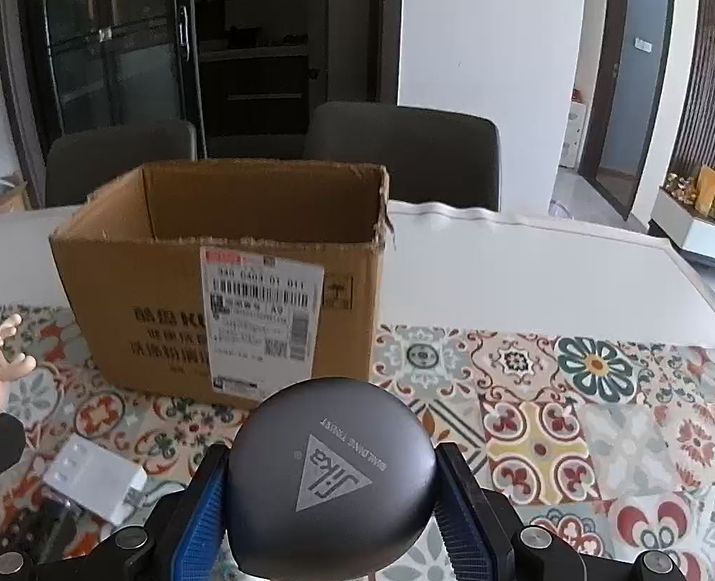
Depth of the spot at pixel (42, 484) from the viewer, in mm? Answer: 253 mm, roughly.
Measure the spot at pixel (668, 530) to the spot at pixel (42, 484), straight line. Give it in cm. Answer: Around 50.0 cm.
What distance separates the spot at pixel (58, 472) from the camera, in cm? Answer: Looks like 24.8 cm.
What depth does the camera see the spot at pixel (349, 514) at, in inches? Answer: The camera is 3.5 in from the spot at pixel (349, 514).
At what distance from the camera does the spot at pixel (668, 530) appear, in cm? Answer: Roughly 24.1 cm from the viewpoint.
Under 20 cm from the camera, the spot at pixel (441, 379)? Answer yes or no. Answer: No
